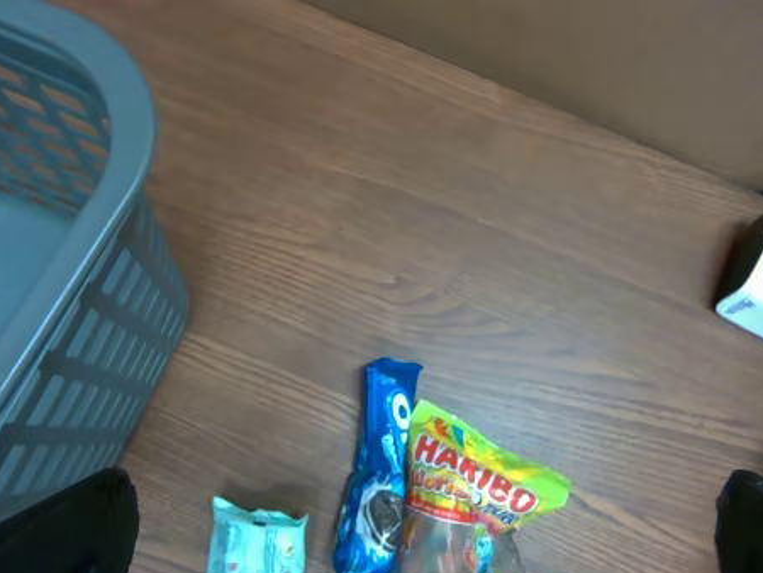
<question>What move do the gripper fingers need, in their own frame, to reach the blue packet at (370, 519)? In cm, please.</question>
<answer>About 4.0 cm to the left, 27.4 cm down and 25.0 cm forward.</answer>
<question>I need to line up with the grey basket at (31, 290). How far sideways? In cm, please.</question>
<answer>It's 15.7 cm to the left.</answer>
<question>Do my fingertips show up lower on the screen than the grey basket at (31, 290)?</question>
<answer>Yes.</answer>
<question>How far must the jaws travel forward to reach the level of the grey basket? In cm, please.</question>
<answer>About 13.1 cm.</answer>
